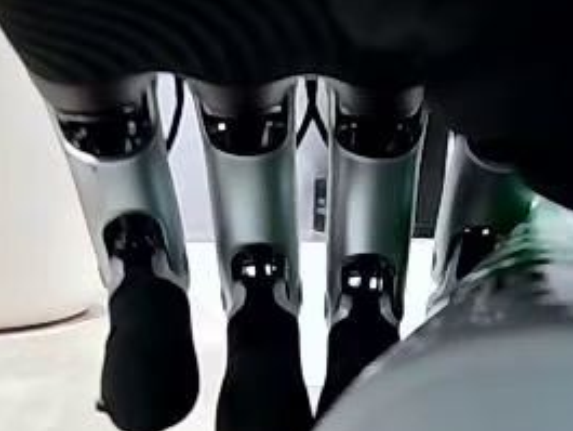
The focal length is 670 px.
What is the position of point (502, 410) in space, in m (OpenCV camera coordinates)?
(0.020, 0.018, 0.059)

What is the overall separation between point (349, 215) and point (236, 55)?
0.229 ft

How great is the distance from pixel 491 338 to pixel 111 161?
0.085 meters

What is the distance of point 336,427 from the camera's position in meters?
0.066

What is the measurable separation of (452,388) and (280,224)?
0.084 meters

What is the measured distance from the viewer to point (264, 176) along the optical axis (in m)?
0.133

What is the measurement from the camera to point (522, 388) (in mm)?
59

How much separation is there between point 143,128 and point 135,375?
1.74 inches

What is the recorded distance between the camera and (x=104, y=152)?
12.5 centimetres

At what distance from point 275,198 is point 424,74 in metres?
0.072

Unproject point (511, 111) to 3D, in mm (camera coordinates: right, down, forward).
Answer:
(20, -9, 63)

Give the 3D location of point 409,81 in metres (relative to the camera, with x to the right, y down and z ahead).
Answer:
(0.015, -0.016, 0.089)

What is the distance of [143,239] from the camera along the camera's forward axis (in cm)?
13.2

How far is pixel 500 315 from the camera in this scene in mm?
68

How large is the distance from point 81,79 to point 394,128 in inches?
2.08

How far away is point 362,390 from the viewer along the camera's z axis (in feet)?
0.215

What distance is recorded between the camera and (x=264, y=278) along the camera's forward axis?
0.456 feet

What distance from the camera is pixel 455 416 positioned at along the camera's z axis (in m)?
0.061
